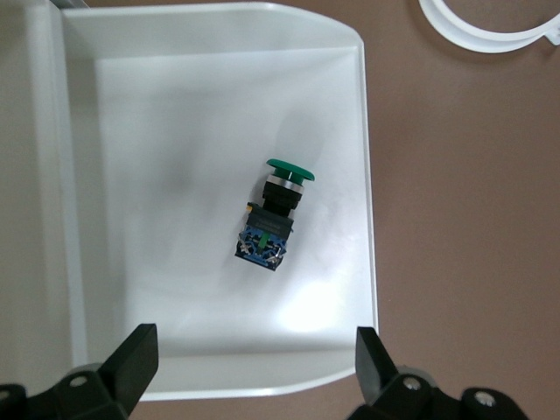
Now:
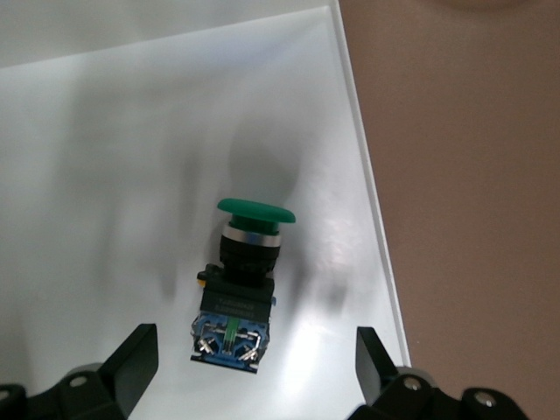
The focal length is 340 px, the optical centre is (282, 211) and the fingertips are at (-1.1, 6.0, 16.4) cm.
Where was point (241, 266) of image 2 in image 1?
[276, 200]
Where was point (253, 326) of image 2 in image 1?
[277, 240]
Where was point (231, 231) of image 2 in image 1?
[273, 178]
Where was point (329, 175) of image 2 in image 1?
[341, 157]
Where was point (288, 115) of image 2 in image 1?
[318, 114]
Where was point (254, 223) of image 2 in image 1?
[288, 175]
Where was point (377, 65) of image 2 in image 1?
[387, 91]
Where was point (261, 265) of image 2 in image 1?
[288, 202]
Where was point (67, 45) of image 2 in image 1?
[162, 50]
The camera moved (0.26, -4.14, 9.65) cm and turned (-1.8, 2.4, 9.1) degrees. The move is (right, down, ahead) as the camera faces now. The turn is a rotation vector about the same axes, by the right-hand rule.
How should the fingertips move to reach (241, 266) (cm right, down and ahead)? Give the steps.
Same point in image 1: (276, 200)
Lens distortion: small
With the camera's turn undone = (276, 200) rotated by (1.8, -2.4, -9.1) degrees = (259, 192)
Disparity in y = 192 − 266 = -74 px
Pixels from centre = 192 − 211 = -19 px
Depth = (focal length × move down − pixels from centre × move ahead) ÷ disparity = (340 × (-4.14) − (-19) × 9.65) ÷ (-74) = (-1407.6 − (-183.35)) ÷ (-74) = -1224.25 ÷ (-74) = 16.5 cm
Right of the camera = (x − centre x) × depth ÷ focal length = (241 − 282) × 16.5 ÷ 340 = -2.0 cm
Down from the camera = (y − centre y) × depth ÷ focal length = (266 − 211) × 16.5 ÷ 340 = 2.7 cm
Offset = (right, down, depth) − fingertips = (-2.0, 2.7, 16.5) − (-1.1, 6.0, 16.4) = (-0.9, -3.3, 0.1) cm
Between the fingers? no
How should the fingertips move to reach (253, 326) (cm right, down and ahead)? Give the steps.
Same point in image 1: (277, 240)
Lens distortion: small
With the camera's turn undone = (277, 240) rotated by (1.8, -2.4, -9.1) degrees = (267, 231)
Disparity in y = 231 − 326 = -95 px
Pixels from centre = 231 − 211 = 20 px
Depth = (focal length × move down − pixels from centre × move ahead) ÷ disparity = (340 × (-4.14) − 20 × 9.65) ÷ (-95) = (-1407.6 − 193) ÷ (-95) = -1600.6 ÷ (-95) = 16.8 cm
Right of the camera = (x − centre x) × depth ÷ focal length = (253 − 282) × 16.8 ÷ 340 = -1.4 cm
Down from the camera = (y − centre y) × depth ÷ focal length = (326 − 211) × 16.8 ÷ 340 = 5.7 cm
Offset = (right, down, depth) − fingertips = (-1.4, 5.7, 16.8) − (-1.1, 6.0, 16.4) = (-0.3, -0.3, 0.4) cm
Between the fingers? yes
